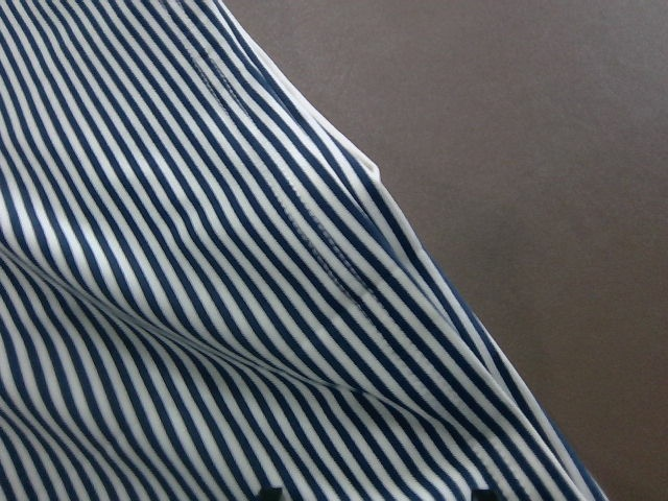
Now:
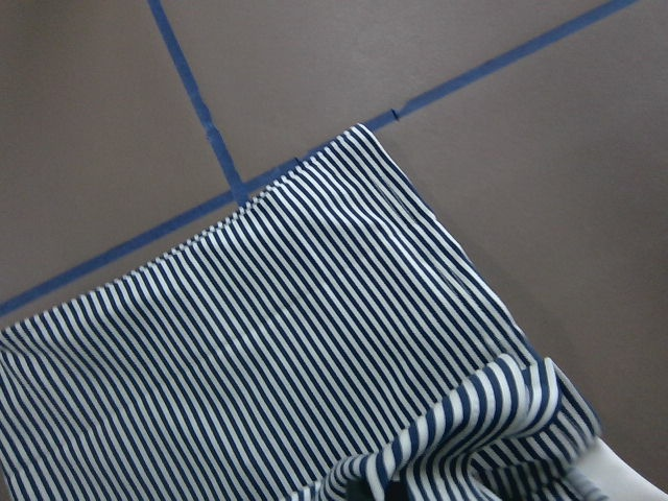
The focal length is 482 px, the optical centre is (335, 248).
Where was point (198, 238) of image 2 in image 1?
out of view
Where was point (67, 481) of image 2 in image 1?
out of view
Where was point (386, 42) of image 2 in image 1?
out of view
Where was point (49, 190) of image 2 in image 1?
out of view
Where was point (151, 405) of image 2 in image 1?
out of view
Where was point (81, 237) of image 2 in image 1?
out of view
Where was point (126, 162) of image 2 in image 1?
out of view
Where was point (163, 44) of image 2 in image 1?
out of view
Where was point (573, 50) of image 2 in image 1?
out of view
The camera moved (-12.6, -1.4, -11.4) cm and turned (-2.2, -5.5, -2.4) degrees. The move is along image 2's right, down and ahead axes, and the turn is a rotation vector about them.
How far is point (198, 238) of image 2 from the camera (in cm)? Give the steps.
Same point in image 1: out of view, so can't triangulate
Estimated depth ~ 33.7 cm
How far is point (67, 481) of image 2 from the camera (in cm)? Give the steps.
Same point in image 1: out of view, so can't triangulate
Estimated depth ~ 30.5 cm
